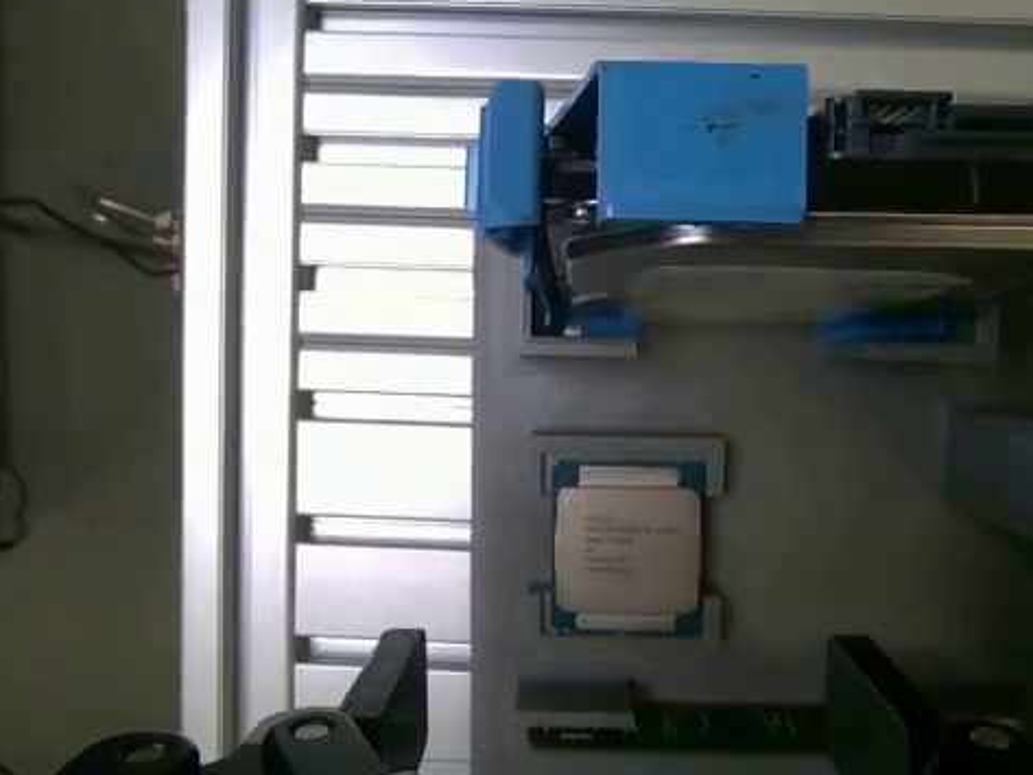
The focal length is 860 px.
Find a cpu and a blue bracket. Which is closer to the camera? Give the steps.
Cpu: at (627, 546), depth ≈ 25.1 cm
Blue bracket: at (697, 147), depth ≈ 10.6 cm
Comparison: 10.6 < 25.1
Closer to the camera: blue bracket
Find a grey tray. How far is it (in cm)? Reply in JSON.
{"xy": [837, 507], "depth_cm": 26.1}
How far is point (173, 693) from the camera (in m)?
1.122
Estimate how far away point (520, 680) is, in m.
0.266
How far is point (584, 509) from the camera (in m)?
0.251
